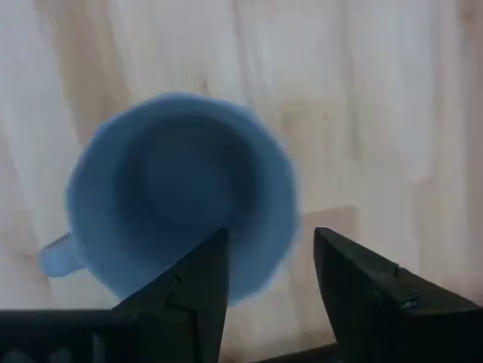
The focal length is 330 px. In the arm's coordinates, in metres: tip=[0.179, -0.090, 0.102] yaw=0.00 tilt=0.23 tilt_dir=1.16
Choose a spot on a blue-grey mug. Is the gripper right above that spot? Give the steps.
Blue-grey mug: pixel (182, 174)
Going straight down, the gripper lands at: (241, 187)
Gap right in the image ≈ -0.037 m
Gap up in the image ≈ 0.008 m
Image right, in the arm's axes = (cos(yaw), sin(yaw)) = (cos(0.00), sin(0.00)) = (1.000, 0.000)
Image up, in the arm's axes = (-sin(yaw), cos(yaw)) = (0.000, 1.000)
Move = gap right * image right + gap up * image up = -0.037 * (1.000, 0.000) + 0.008 * (0.000, 1.000) = (-0.037, 0.008) m
Target = tip + move = (0.179, -0.090) + (-0.037, 0.008) = (0.142, -0.082) m
Distance to move = sqrt((-0.037)^2 + 0.008^2) = 0.038 m
Lined up (within 0.02 m)? 0.038 >= 0.02, so no
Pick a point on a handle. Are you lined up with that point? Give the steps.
Handle: pixel (59, 257)
Going straight down, the gripper lands at: (241, 187)
Gap right in the image ≈ -0.120 m
Gap up in the image ≈ -0.047 m
Image right, in the arm's axes = (cos(yaw), sin(yaw)) = (cos(0.00), sin(0.00)) = (1.000, 0.000)
Image up, in the arm's axes = (-sin(yaw), cos(yaw)) = (0.000, 1.000)
Move = gap right * image right + gap up * image up = -0.120 * (1.000, 0.000) + (-0.047) * (0.000, 1.000) = (-0.120, -0.047) m
Target = tip + move = (0.179, -0.090) + (-0.120, -0.047) = (0.059, -0.137) m
Distance to move = sqrt((-0.120)^2 + (-0.047)^2) = 0.129 m
Lined up (within 0.02 m)? 0.129 >= 0.02, so no
